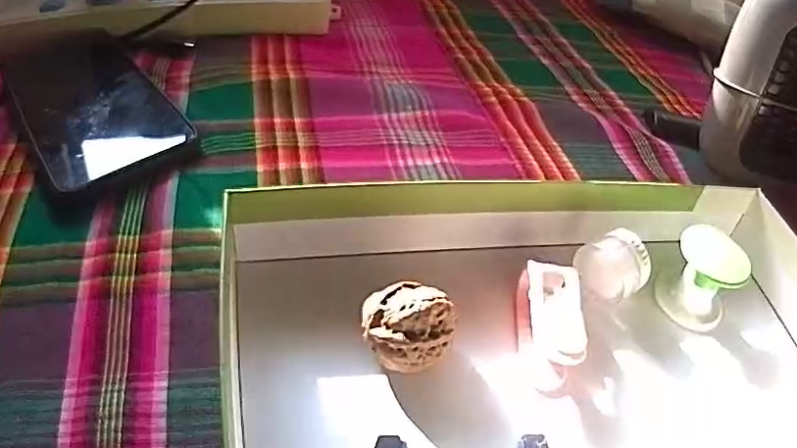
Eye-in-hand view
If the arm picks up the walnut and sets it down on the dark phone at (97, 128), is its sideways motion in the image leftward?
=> Yes
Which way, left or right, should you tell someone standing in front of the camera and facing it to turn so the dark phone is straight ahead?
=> Right
